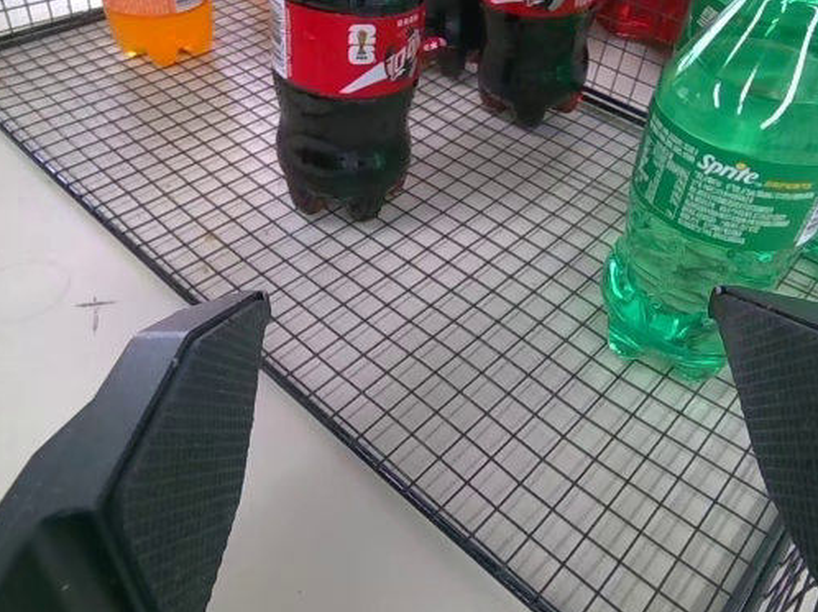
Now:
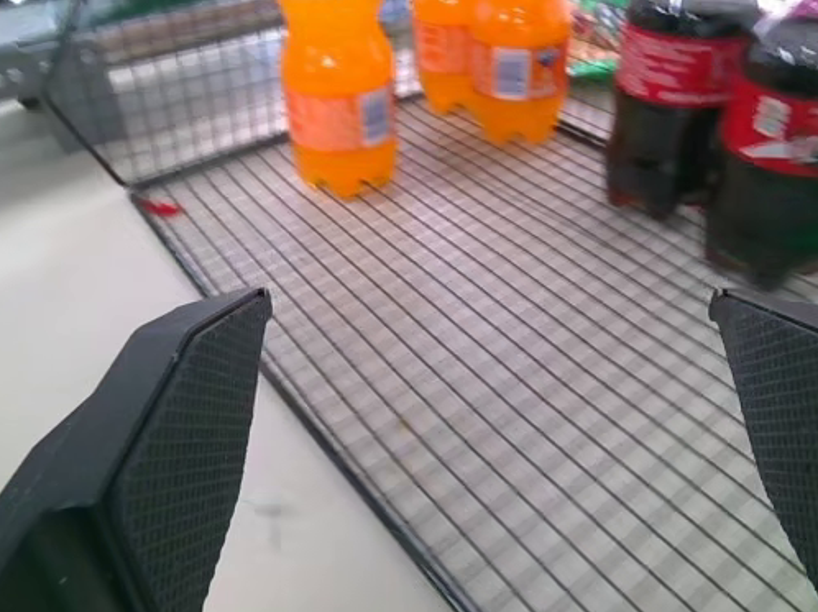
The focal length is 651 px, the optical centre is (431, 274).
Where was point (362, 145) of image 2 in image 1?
[174, 10]
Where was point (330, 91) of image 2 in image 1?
out of view
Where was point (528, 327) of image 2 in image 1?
hidden
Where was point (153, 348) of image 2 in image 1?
on the gripper
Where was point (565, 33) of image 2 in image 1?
out of view
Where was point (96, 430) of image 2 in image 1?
on the gripper
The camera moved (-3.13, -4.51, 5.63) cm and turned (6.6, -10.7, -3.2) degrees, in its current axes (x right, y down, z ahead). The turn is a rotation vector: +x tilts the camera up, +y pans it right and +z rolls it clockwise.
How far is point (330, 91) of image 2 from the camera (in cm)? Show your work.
In image 1: out of view, so can't triangulate
Estimated depth ≈ 34.2 cm
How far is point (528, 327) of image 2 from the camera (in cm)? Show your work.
In image 1: hidden, so can't triangulate
Estimated depth ≈ 30.0 cm
